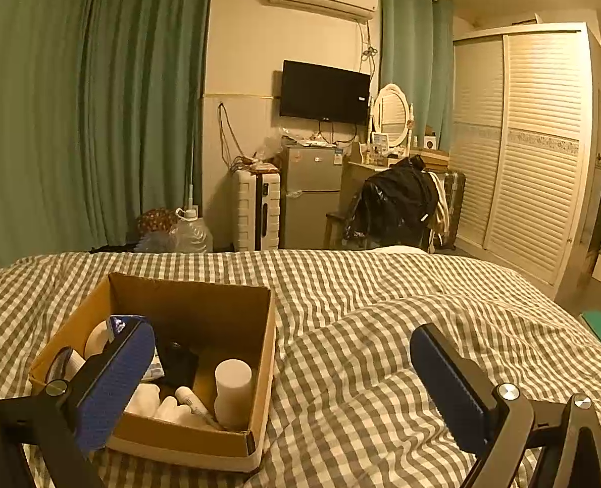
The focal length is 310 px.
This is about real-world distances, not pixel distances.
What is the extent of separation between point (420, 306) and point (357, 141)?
221.8cm

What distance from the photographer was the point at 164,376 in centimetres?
30.9

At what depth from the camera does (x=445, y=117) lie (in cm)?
261.7

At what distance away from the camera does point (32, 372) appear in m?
0.19

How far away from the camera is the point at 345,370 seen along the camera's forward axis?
335 mm

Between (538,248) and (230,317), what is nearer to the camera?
(230,317)

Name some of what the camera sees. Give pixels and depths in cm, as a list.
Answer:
- small white tube (196, 407): 28.5 cm
- white upright cylinder bottle (232, 394): 24.1 cm
- box (188, 445): 19.8 cm

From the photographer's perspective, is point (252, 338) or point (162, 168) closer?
point (252, 338)

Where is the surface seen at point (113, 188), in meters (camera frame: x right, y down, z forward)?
(-1.393, -0.409, 2.007)

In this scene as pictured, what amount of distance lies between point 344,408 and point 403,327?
0.459ft

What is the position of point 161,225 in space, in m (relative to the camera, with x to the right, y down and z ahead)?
(-1.012, -0.132, 2.121)

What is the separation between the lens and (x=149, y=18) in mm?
1673

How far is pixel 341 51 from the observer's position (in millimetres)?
2184

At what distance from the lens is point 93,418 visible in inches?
2.42

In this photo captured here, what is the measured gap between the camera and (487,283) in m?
0.62

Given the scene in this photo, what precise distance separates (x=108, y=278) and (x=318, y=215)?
6.139 ft

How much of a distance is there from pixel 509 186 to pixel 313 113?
5.646 feet
